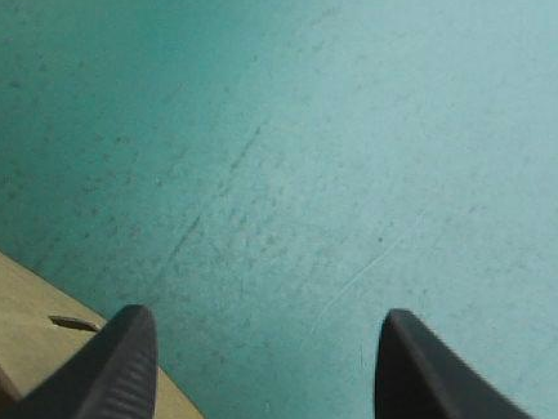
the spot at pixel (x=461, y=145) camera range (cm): 32
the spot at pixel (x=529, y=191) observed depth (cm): 31
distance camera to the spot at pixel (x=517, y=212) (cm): 31
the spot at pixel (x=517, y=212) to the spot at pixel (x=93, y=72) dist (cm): 22
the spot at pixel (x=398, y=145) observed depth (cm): 31
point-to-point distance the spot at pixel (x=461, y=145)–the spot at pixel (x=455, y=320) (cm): 9
